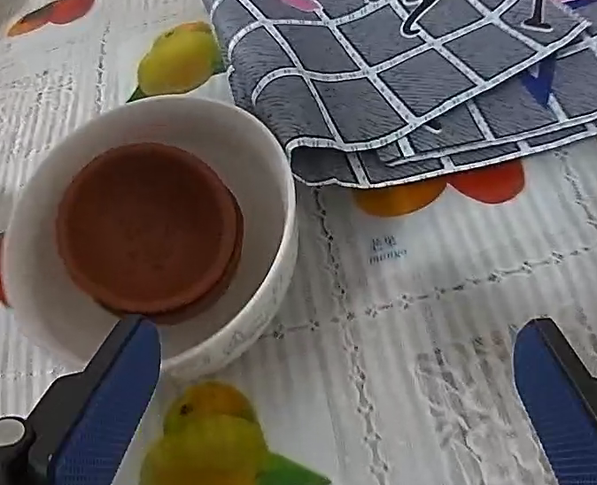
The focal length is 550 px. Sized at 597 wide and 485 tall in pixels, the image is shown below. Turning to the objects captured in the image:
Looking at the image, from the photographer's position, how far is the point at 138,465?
0.21 m

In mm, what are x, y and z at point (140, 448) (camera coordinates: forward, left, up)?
(212, 67, -87)

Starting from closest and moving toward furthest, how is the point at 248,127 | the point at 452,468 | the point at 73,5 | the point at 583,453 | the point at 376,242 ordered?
the point at 583,453
the point at 452,468
the point at 248,127
the point at 376,242
the point at 73,5

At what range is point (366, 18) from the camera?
27.5 cm

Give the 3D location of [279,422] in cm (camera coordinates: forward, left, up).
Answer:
(20.9, 0.8, -7.2)

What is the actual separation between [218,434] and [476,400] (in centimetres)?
10.2

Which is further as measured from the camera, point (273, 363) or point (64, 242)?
point (273, 363)

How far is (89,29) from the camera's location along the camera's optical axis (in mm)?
364

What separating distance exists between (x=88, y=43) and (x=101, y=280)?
0.765 ft

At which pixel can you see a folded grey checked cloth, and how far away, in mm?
(460,39), 256 mm

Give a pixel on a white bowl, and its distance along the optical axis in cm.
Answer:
(278,198), 20.0 cm

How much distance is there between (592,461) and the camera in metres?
0.07

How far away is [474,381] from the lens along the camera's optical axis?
0.663 ft

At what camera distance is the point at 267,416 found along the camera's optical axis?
0.694ft

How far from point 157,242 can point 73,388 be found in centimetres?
12.6

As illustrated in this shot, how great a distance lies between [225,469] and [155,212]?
0.10 metres

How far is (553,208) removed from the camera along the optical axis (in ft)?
0.76

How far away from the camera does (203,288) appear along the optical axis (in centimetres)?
19.9

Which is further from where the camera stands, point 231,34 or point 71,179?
point 231,34
